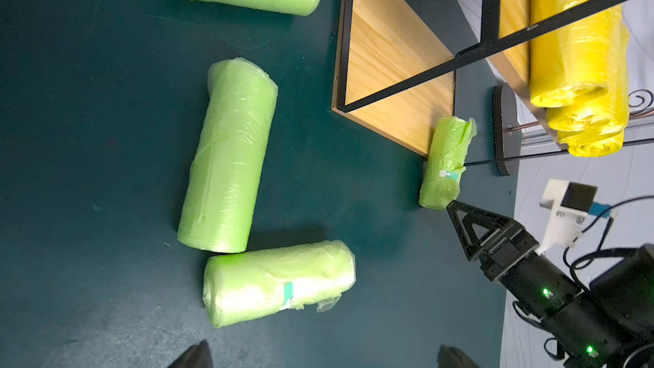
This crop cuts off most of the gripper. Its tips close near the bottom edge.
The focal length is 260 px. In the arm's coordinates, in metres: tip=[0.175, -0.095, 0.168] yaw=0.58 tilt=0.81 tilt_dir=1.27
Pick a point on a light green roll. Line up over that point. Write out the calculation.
Light green roll: at (263, 282)
Where the gripper would land: (219, 290)
Gap right in the picture ≈ 0.033 m
Gap up in the picture ≈ 0.001 m
Picture right, in the arm's axes = (cos(yaw), sin(yaw)) = (cos(0.58), sin(0.58)) = (0.836, 0.548)
Picture up, in the arm's axes = (-sin(yaw), cos(yaw)) = (-0.548, 0.836)
Move = gap right · picture right + gap up · picture up = 0.033 · (0.836, 0.548) + 0.001 · (-0.548, 0.836) = (0.027, 0.019) m
Goal = tip + move = (0.175, -0.095) + (0.027, 0.019) = (0.202, -0.076) m
Length of the move = √(0.027² + 0.019²) = 0.033 m
Already lined up (within 0.02 m)? 0.033 ≥ 0.02, so no
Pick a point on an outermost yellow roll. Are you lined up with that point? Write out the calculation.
Outermost yellow roll: at (571, 51)
Where the gripper would land: (219, 290)
Gap right in the picture ≈ 0.193 m
Gap up in the picture ≈ 0.159 m
Picture right, in the arm's axes = (cos(yaw), sin(yaw)) = (cos(0.58), sin(0.58)) = (0.836, 0.548)
Picture up, in the arm's axes = (-sin(yaw), cos(yaw)) = (-0.548, 0.836)
Move = gap right · picture right + gap up · picture up = 0.193 · (0.836, 0.548) + 0.159 · (-0.548, 0.836) = (0.074, 0.239) m
Goal = tip + move = (0.175, -0.095) + (0.074, 0.239) = (0.249, 0.144) m
Length of the move = √(0.074² + 0.239²) = 0.250 m
Lined up (within 0.02 m)? 0.250 ≥ 0.02, so no
